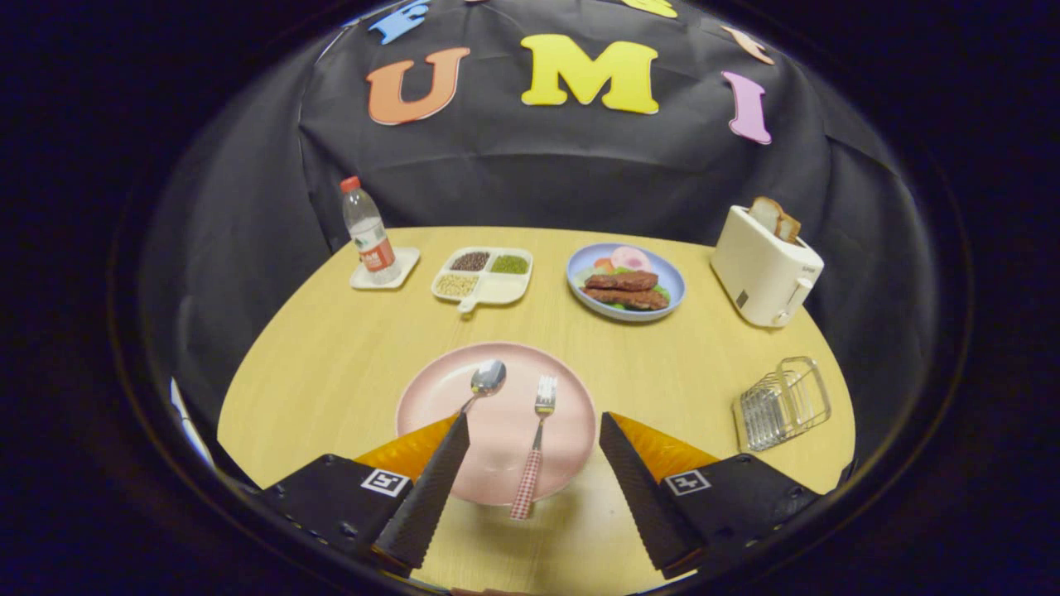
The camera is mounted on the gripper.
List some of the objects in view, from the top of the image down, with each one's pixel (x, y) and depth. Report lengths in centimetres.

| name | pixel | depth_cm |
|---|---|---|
| plastic bottle | [363, 220] | 33.2 |
| blue bowl | [670, 277] | 44.0 |
| white divided tray | [490, 288] | 41.4 |
| metal spoon | [490, 375] | 28.8 |
| fork with checkered handle | [544, 406] | 26.6 |
| pink plate | [503, 425] | 25.0 |

